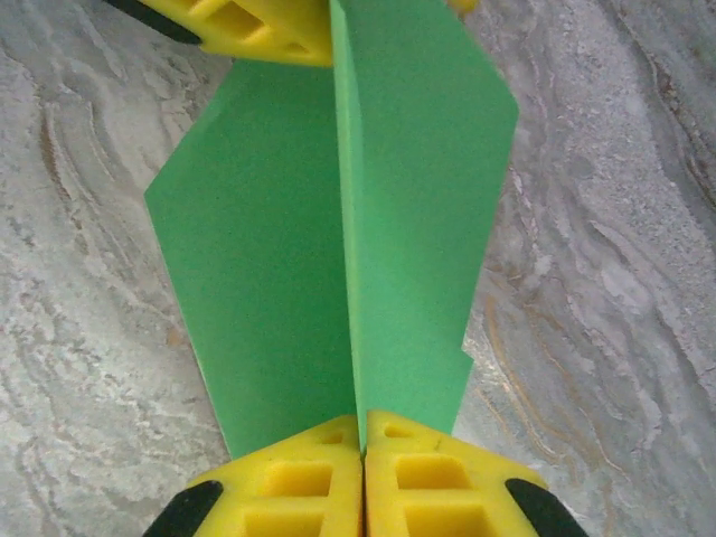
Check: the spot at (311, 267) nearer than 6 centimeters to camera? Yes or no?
No.
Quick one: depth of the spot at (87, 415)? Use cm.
I'd estimate 9.6 centimeters.
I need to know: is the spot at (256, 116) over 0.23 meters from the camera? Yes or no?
No.
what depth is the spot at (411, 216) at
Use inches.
Estimated at 5.4 inches.
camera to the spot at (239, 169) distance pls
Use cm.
I'd say 12.4 centimeters.
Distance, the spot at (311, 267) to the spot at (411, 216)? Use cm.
~3.7 centimeters
